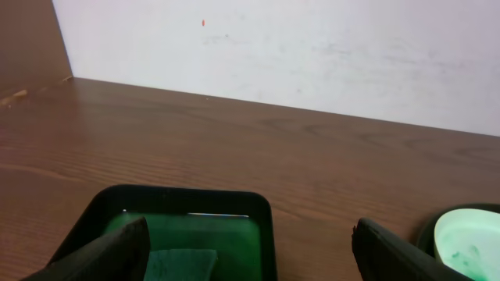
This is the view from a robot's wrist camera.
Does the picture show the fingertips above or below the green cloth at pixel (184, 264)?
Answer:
Above
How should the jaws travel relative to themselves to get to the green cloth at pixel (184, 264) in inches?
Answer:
Left by 2.3 inches, down by 4.8 inches, forward by 3.1 inches
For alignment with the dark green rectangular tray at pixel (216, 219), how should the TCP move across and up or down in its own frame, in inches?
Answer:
Left by 1.7 inches, down by 5.7 inches
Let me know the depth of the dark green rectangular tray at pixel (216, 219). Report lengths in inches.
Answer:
Approx. 11.8 inches
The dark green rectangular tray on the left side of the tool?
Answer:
Yes
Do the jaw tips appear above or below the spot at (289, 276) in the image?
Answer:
Above
